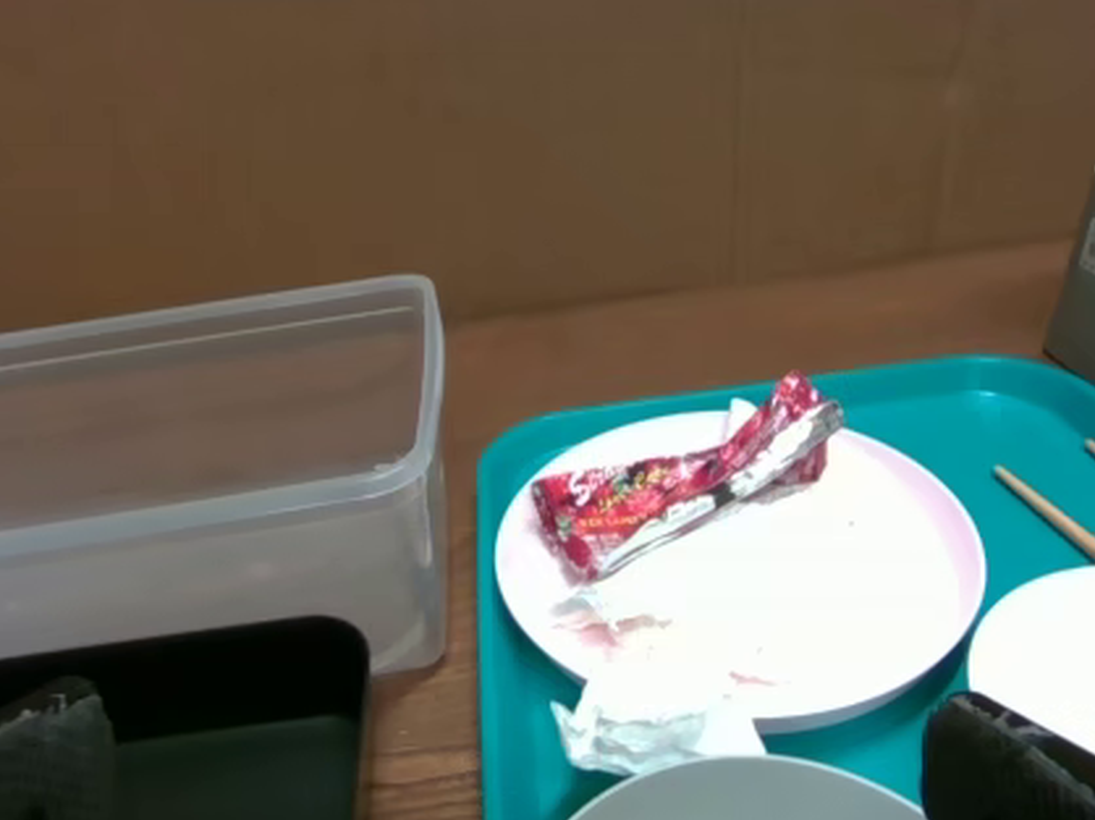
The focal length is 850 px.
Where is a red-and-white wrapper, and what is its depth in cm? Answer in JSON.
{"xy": [619, 509], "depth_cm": 35.0}
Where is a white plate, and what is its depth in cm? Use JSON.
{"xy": [842, 567], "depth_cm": 33.8}
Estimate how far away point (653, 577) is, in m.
0.348
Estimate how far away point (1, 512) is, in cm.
45.7
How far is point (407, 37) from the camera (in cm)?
52.6
